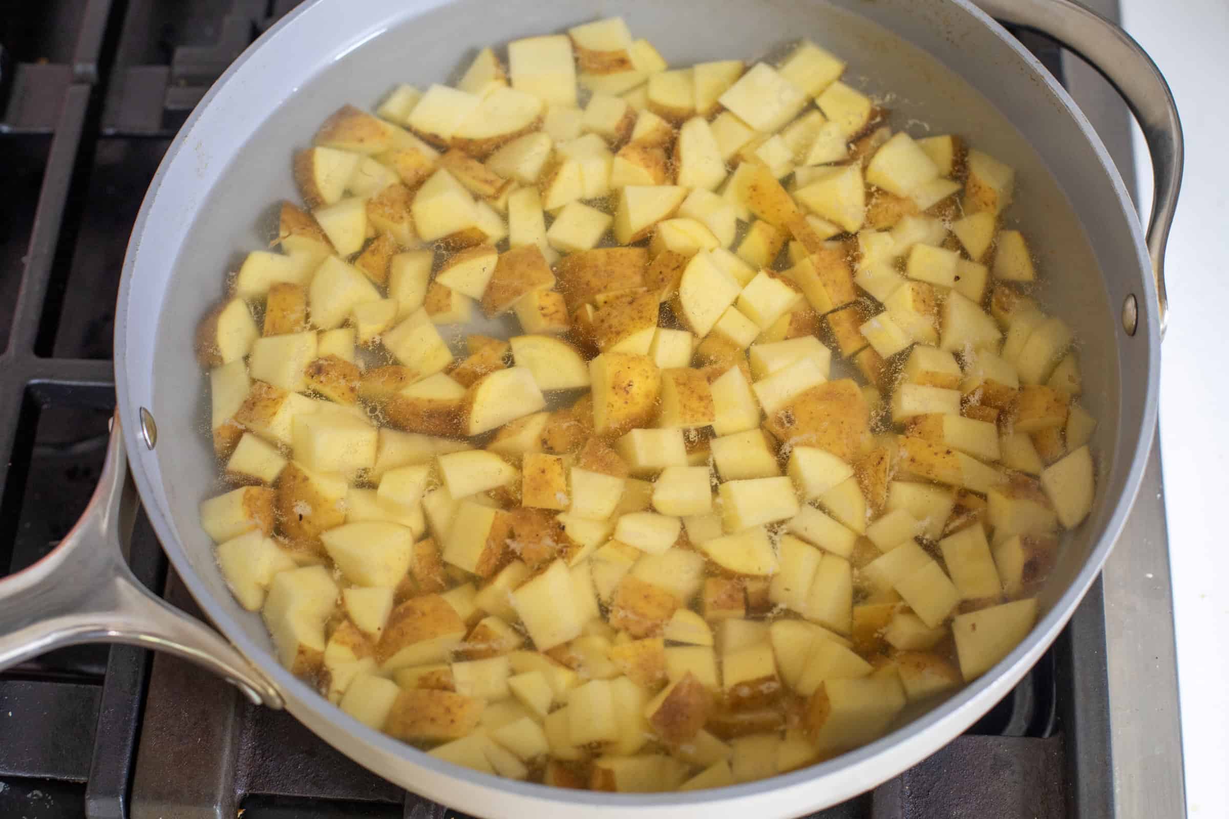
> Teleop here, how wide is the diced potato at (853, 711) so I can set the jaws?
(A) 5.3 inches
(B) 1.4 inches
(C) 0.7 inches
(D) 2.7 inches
C
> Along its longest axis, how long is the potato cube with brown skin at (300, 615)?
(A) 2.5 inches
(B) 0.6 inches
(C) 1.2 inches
C
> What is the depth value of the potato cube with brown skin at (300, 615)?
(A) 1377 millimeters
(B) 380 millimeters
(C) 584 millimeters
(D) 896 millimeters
B
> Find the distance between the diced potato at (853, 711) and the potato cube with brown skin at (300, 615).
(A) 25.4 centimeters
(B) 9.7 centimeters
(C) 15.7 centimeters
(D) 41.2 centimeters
C
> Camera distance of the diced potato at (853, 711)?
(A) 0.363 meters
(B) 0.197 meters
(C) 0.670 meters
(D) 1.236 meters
A
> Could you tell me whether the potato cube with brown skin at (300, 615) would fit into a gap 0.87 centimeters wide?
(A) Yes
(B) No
B
